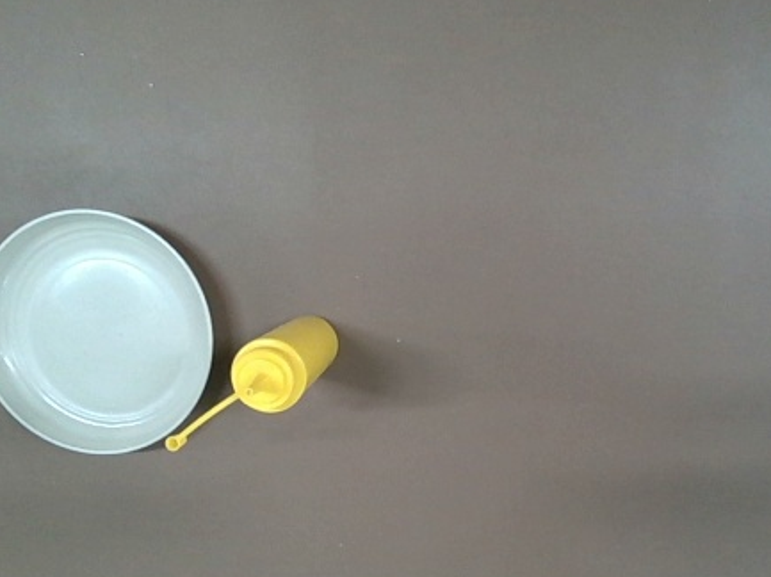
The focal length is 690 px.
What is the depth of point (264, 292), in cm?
56.3
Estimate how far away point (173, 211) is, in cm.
55.6
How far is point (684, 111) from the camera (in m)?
0.526
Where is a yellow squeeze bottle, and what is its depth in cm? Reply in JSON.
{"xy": [276, 364], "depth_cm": 41.9}
